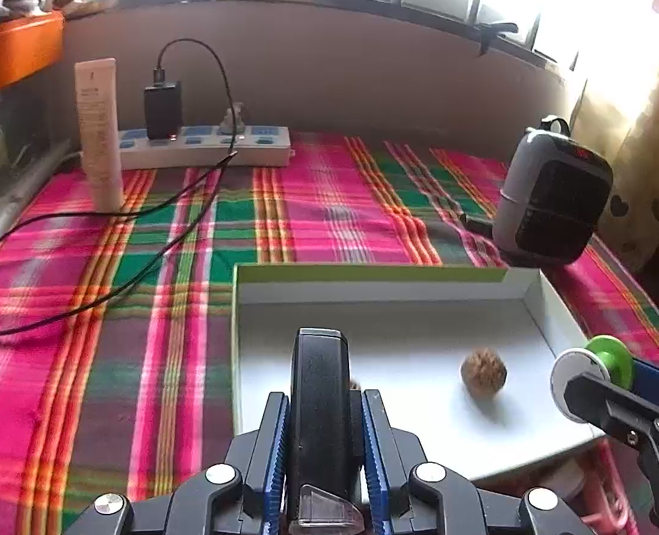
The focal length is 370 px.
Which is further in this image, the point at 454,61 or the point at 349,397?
the point at 454,61

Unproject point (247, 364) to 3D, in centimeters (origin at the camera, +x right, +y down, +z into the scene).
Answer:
(-4.8, 5.6, 20.6)

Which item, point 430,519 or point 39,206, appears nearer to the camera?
point 430,519

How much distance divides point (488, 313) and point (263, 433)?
0.764 ft

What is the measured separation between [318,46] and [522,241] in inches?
15.50

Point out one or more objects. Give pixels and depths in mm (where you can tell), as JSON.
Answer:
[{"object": "cream tube", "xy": [101, 133], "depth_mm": 263}, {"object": "white tray", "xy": [372, 275], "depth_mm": 248}, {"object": "black cable", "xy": [83, 308]}, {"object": "power strip", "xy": [209, 145], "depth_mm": 386}]

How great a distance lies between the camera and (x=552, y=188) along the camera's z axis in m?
0.293

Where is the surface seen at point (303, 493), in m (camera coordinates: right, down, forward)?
(-0.007, 0.059, 0.085)

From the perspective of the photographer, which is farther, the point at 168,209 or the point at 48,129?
the point at 48,129

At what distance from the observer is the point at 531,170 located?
29.2 centimetres

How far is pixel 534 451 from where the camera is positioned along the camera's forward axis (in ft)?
0.604

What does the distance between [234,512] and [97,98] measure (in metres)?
0.318

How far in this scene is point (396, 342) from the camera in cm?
23.7

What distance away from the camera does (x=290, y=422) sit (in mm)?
102

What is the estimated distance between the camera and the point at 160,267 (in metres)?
0.260

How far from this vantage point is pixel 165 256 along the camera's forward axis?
271 millimetres

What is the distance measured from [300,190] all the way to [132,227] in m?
0.170

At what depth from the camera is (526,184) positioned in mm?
299
